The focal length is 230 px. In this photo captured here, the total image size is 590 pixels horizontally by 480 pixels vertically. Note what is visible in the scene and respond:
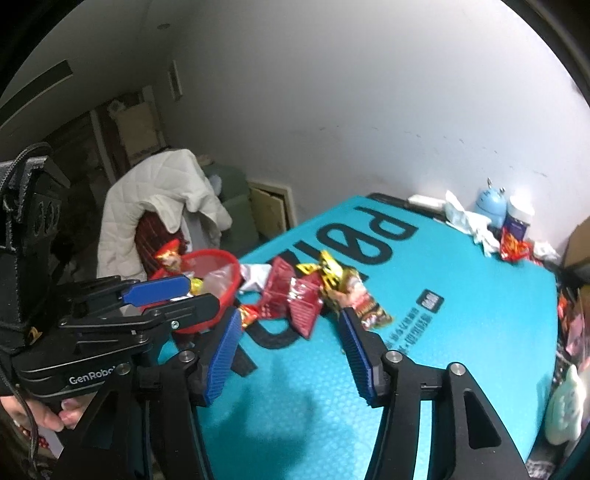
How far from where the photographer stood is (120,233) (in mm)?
687

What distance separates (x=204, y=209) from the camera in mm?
721

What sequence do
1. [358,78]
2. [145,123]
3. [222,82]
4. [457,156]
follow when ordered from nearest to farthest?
1. [457,156]
2. [358,78]
3. [222,82]
4. [145,123]

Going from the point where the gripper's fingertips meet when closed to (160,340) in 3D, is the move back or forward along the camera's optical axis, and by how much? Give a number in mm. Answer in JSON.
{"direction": "back", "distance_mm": 33}

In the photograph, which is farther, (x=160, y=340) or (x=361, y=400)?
(x=361, y=400)

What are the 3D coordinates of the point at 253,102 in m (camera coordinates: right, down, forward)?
(-0.170, -0.693, 0.877)

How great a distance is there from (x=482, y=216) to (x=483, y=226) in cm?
3.1

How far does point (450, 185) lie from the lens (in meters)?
0.455

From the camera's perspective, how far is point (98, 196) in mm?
2442

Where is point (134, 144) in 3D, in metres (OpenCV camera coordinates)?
(-1.947, -1.346, 2.117)

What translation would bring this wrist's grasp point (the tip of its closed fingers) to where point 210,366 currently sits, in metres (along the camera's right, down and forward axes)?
(-0.031, 0.006, -0.056)

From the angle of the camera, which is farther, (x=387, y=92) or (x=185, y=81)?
(x=185, y=81)

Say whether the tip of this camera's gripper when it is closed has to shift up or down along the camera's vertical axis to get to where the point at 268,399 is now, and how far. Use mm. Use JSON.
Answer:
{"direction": "down", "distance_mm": 133}

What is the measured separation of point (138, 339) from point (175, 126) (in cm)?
256.2

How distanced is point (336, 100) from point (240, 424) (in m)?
0.793

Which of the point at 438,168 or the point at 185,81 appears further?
the point at 185,81

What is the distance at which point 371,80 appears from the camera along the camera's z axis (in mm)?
460

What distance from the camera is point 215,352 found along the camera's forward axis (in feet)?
0.265

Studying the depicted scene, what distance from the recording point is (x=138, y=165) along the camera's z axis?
2.279 feet

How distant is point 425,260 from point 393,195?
320 mm

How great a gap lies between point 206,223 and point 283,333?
0.622 metres

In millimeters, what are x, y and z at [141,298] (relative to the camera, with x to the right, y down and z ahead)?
(-115, 36, 146)

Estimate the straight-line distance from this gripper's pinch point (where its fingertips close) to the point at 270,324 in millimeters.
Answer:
198

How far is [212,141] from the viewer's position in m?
1.404

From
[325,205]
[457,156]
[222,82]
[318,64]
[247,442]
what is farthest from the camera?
[222,82]

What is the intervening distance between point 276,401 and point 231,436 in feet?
0.227

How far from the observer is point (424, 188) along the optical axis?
20.50 inches
